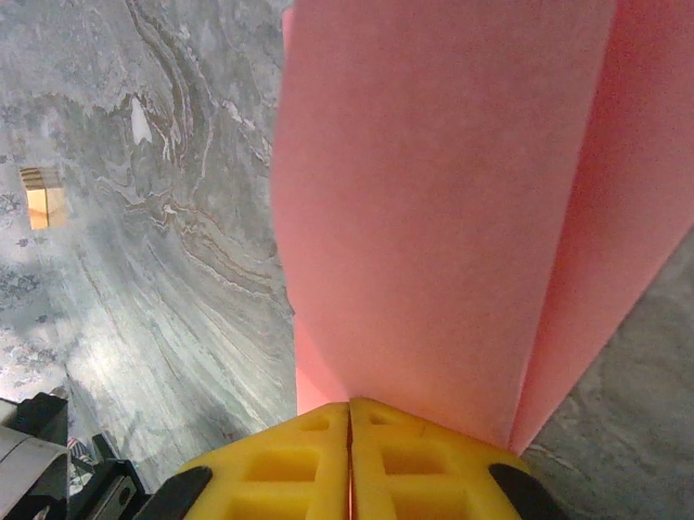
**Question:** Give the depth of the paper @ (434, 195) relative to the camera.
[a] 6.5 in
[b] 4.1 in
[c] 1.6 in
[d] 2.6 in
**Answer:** d

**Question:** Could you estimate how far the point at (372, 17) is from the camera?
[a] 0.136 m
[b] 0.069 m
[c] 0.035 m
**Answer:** b

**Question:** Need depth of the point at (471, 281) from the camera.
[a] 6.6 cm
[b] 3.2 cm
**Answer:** a

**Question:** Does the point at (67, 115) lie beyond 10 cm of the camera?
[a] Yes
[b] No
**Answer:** a

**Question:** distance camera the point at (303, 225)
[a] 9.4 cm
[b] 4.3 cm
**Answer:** a

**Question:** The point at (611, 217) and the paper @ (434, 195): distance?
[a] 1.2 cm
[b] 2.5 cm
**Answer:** b

